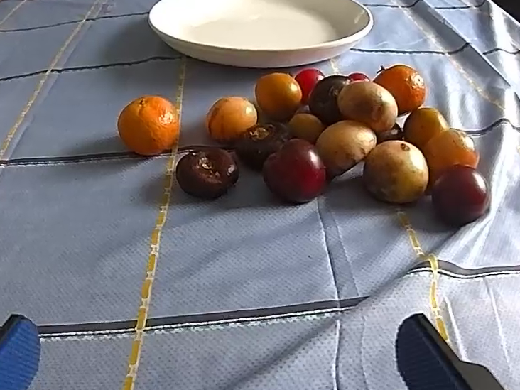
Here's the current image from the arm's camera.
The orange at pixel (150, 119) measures 4.7cm across.
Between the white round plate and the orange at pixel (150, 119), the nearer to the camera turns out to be the orange.
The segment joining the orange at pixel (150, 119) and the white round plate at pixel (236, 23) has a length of 26.6cm.
